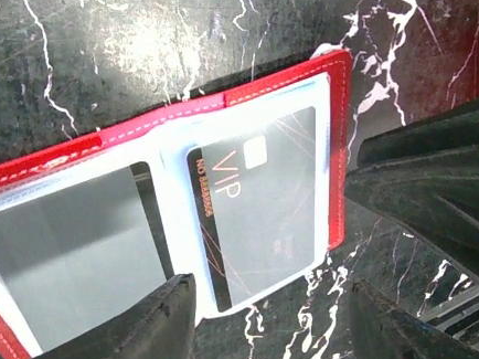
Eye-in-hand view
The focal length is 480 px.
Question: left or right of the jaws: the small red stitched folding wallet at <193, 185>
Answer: My answer: left.

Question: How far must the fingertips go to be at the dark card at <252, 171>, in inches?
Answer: It's 2.0 inches.

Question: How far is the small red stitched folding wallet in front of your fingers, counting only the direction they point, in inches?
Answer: Estimated 1.5 inches.

